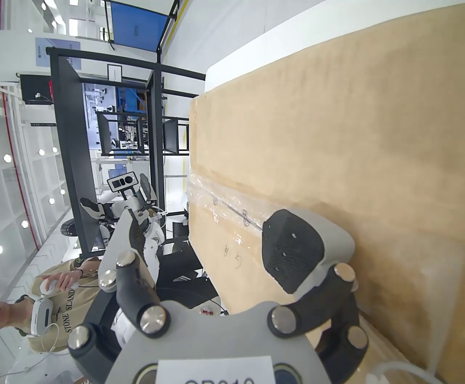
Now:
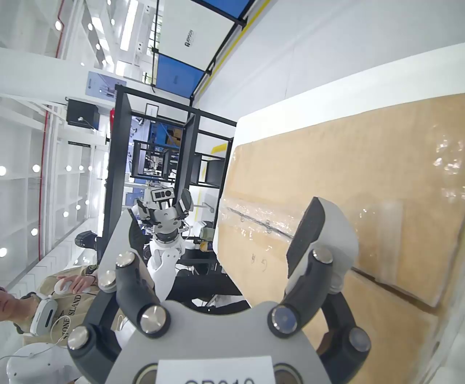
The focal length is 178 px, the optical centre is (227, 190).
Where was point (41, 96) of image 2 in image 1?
out of view
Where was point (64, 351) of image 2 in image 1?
[60, 358]
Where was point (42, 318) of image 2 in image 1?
[39, 318]
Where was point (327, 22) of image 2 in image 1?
out of view
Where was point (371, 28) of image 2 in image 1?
out of view
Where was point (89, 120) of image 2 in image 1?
[47, 95]
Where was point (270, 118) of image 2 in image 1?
[243, 63]
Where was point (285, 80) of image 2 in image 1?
[263, 15]
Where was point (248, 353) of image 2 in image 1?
on the gripper
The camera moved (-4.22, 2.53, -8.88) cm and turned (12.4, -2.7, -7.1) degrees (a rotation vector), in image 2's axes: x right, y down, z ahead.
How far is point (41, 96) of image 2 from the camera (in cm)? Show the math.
Same point in image 1: out of view, so can't triangulate
Depth by eye ≈ 269.3 cm
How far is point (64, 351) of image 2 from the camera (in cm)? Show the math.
Same point in image 1: (60, 358)
Lens distortion: too large to triangulate
Depth by eye ≈ 40.4 cm
